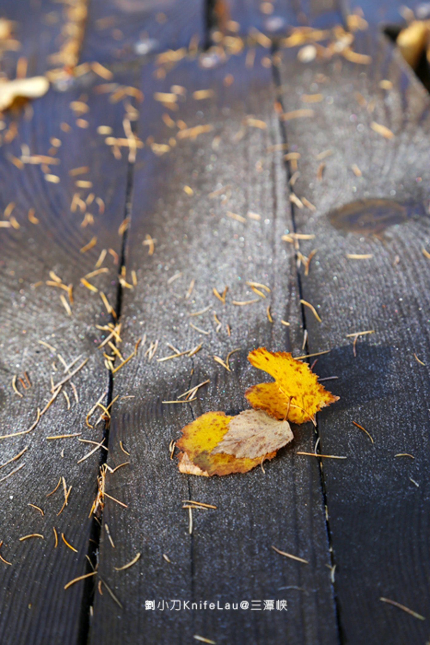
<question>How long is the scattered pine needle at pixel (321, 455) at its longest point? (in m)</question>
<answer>Somewhere around 0.024 metres.</answer>
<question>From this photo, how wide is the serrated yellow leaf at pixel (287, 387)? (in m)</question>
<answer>About 0.031 metres.</answer>
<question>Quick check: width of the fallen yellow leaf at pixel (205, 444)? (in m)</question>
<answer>I'd put it at 0.032 metres.</answer>
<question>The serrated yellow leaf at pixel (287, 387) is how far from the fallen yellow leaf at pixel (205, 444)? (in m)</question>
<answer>Looks like 0.049 metres.</answer>
